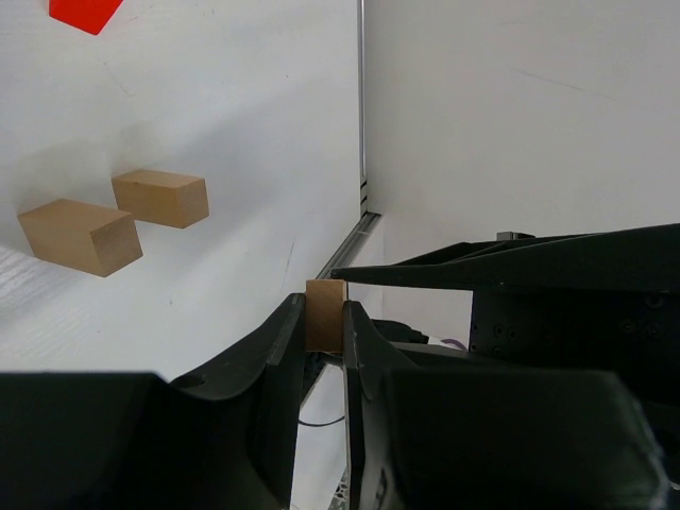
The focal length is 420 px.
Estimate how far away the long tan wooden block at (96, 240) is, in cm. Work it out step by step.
True span ≈ 5.7 cm
Edges: (21, 225), (141, 249)
Span in the image = √((141 − 21)² + (249 − 225)²) = 122 px
Depth = focal length × true span ÷ span in the image = 420 × 5.7 ÷ 122 = 19.6 cm
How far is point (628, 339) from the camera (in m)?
0.141
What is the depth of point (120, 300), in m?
0.266
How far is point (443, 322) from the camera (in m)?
0.869
